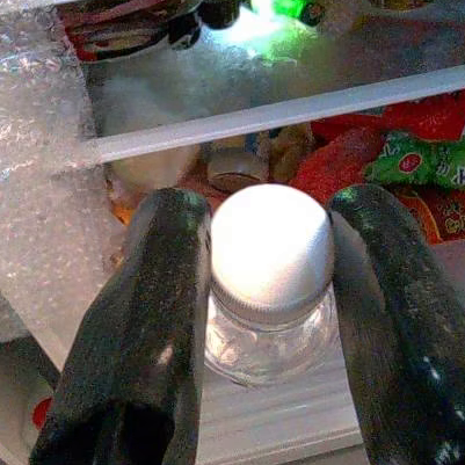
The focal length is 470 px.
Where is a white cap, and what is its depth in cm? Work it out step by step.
Position in the image: (271, 234)
Opposite edges: (272, 184), (272, 324)
Apparent size = 324 - 184 = 140 px
Actual size: about 2.8 cm
Depth = focal length * actual size / apparent size = 470 * 2.8 / 140 = 9.4 cm
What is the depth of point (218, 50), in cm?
64.2
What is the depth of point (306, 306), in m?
0.089
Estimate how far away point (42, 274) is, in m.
0.351
